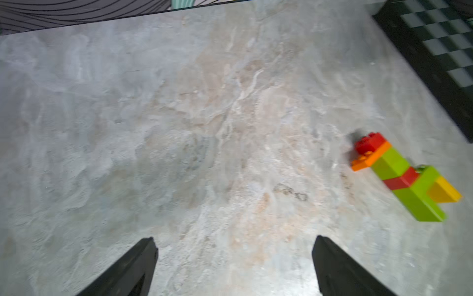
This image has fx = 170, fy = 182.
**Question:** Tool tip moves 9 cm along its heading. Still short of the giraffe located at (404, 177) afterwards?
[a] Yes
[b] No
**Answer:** [a]

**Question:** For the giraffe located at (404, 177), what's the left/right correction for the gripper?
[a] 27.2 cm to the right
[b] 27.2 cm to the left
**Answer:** [a]

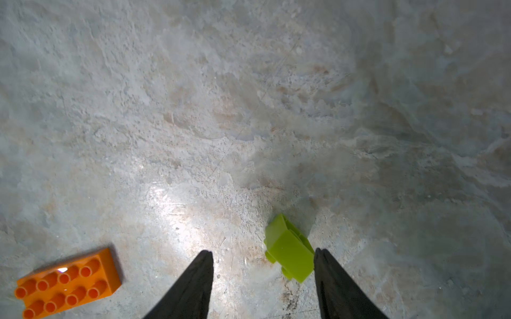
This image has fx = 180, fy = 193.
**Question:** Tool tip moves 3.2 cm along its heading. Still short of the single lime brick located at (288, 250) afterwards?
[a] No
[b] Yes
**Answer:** [a]

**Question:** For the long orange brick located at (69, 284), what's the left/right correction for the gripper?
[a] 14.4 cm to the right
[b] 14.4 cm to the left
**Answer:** [b]

